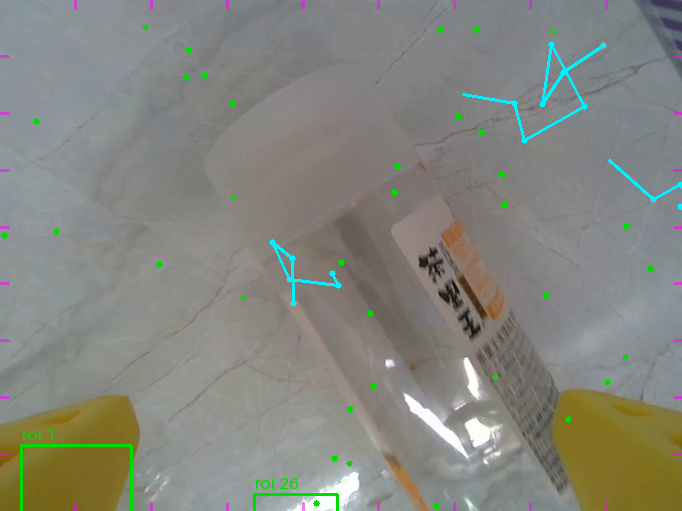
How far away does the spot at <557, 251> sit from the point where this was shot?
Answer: 0.157 m.
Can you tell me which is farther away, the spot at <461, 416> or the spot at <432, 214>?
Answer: The spot at <461, 416>.
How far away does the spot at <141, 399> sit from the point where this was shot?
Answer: 0.165 m.
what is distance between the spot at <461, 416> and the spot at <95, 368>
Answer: 0.145 m.
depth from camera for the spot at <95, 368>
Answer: 0.165 m.
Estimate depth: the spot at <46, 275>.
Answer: 0.163 m.
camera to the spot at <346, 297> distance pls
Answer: 0.157 m.
